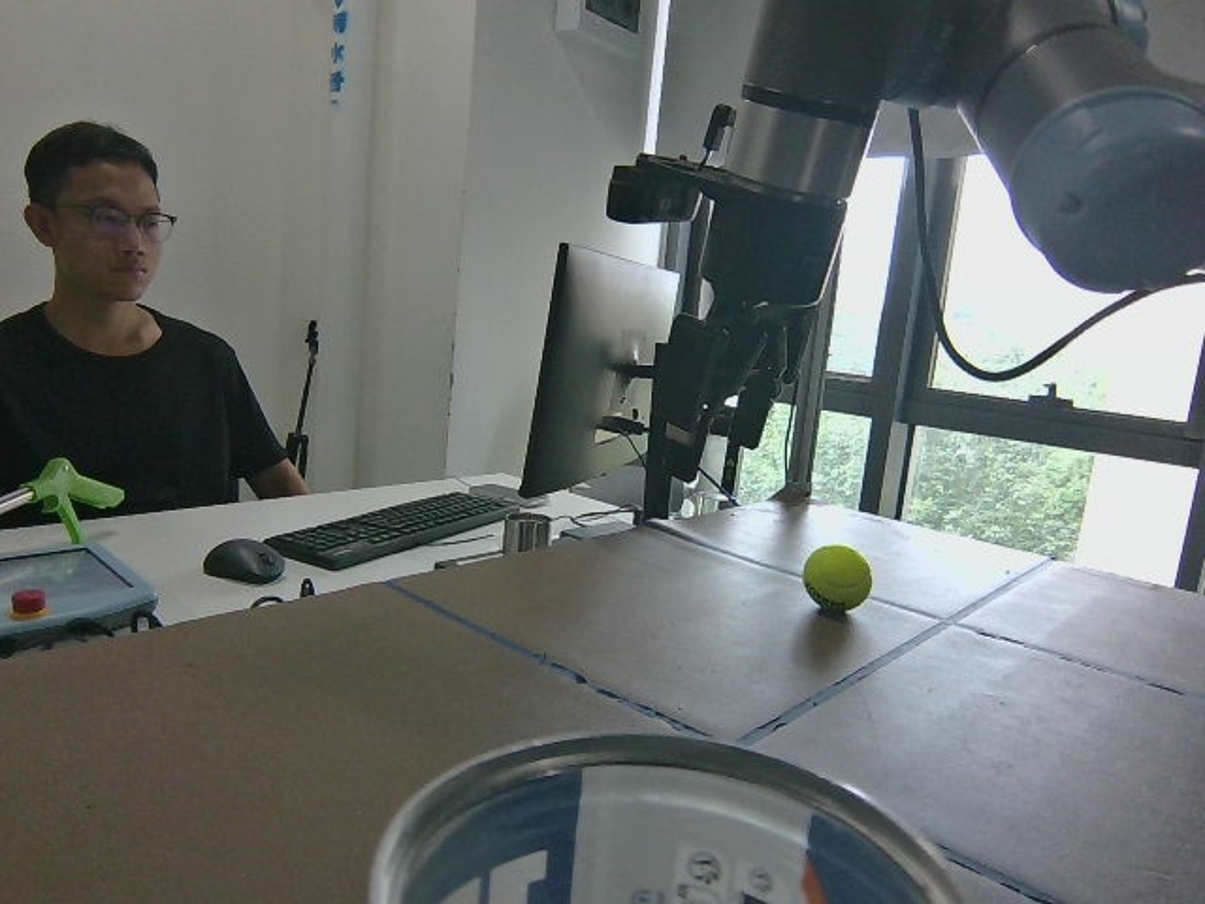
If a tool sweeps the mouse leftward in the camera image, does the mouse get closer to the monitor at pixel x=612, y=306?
No.
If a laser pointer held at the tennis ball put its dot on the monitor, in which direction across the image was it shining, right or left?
Left.
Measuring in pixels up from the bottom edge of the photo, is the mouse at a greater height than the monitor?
No.
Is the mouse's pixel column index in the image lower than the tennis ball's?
Yes.
